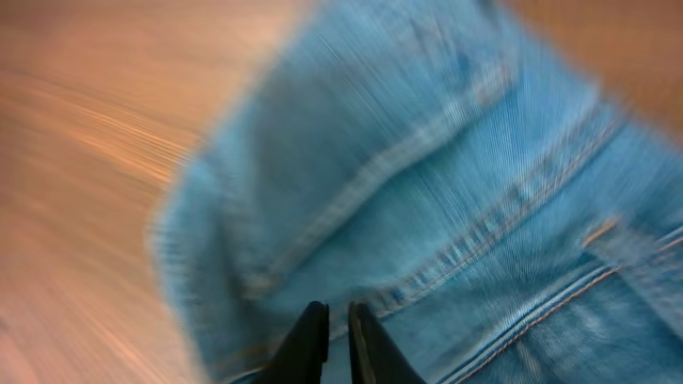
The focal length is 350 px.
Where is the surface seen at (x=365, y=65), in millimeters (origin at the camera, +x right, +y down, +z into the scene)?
(15, -71, 197)

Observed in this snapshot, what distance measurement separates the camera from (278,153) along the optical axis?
0.22 m

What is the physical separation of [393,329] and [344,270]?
0.131 feet

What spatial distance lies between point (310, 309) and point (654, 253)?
5.44 inches

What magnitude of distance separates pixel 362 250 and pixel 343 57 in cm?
11.3

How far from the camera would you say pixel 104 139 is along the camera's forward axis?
0.32m

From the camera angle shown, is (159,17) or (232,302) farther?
(159,17)

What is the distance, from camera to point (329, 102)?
205 mm

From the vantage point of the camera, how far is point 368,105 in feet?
0.63

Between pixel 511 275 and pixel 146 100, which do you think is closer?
pixel 511 275

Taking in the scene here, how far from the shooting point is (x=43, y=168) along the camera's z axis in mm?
365

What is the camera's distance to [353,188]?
193 millimetres

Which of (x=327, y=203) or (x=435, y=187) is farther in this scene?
(x=327, y=203)

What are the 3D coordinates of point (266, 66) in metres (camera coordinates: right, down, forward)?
(-0.048, -0.083, 0.231)

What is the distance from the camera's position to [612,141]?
0.14 m

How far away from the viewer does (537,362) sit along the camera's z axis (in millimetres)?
147

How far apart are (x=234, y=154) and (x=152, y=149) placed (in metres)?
0.09

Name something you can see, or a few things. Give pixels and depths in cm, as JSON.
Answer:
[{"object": "denim", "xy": [427, 160], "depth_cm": 17.5}]
